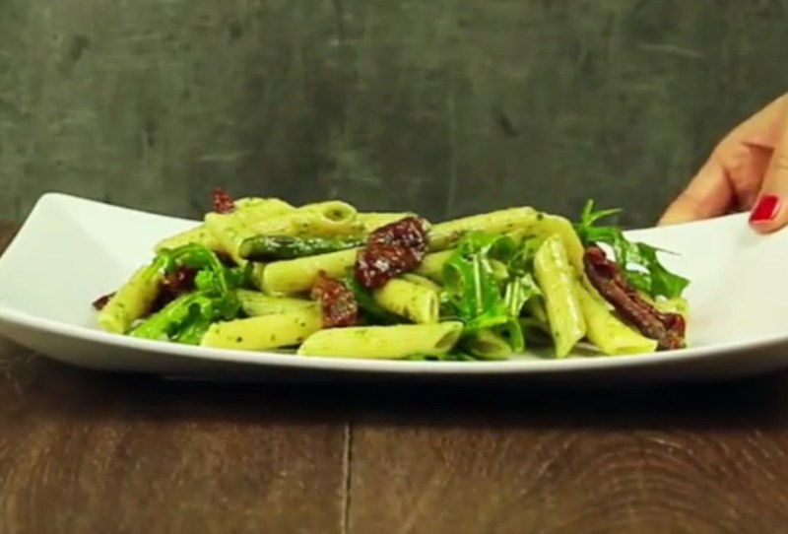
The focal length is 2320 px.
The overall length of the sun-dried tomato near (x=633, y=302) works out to 4.3 centimetres.
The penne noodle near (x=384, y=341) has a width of 1.0 centimetres.
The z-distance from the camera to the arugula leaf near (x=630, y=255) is 79.4 centimetres.
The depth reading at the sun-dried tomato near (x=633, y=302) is 74.4 centimetres.
